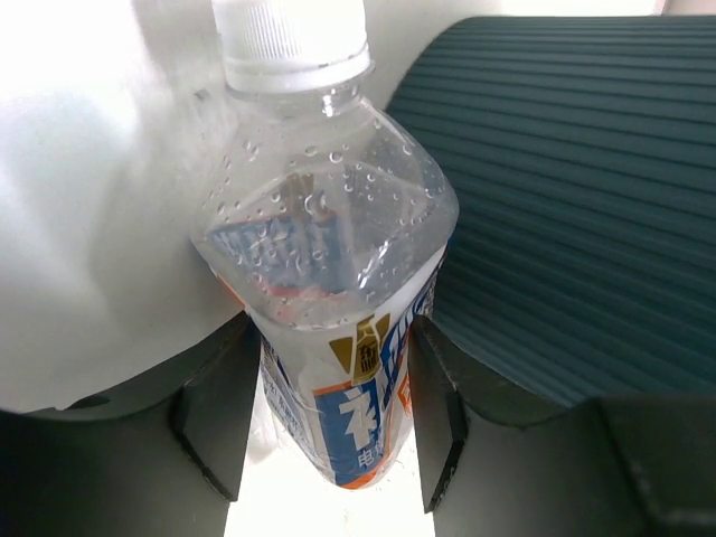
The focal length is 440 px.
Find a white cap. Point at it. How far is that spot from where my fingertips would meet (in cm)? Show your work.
Where the fingertips would meet: pixel (333, 322), depth ≈ 14.9 cm
White cap: pixel (293, 39), depth ≈ 10.4 cm
Forward = object depth - fingertip depth = 10.4 - 14.9 = -4.5 cm
Right of the fingertips ≈ -0.8 cm
Down from the fingertips ≈ -7.2 cm
Distance = √(forward² + right² + down²) = √((-4.5)² + (-0.8)² + (-7.2)²) = 8.5 cm
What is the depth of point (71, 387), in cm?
11.7
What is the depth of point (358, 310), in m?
0.108
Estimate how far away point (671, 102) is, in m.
0.126
